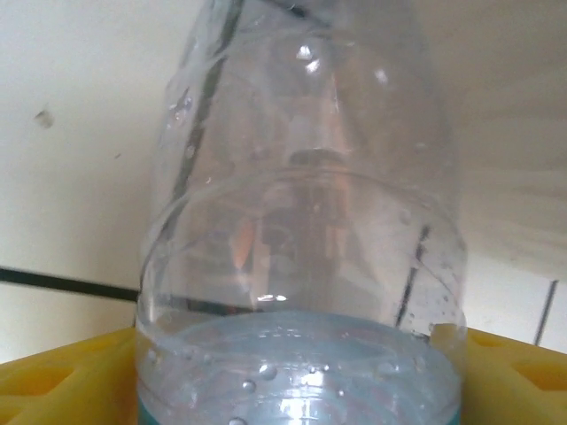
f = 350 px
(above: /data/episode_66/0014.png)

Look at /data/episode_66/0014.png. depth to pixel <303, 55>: 11 cm
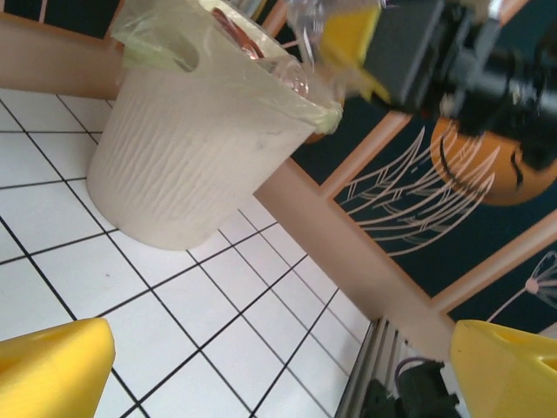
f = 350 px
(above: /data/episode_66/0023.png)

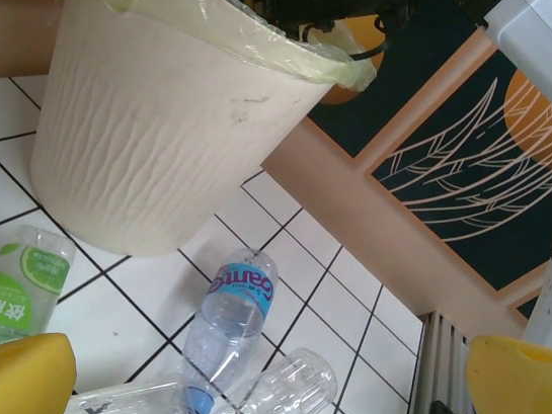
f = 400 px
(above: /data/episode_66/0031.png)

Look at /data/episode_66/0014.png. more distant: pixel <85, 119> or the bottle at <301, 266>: the bottle at <301, 266>
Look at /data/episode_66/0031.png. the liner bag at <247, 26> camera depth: 26 cm
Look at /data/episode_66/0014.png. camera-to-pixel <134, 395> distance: 8 cm
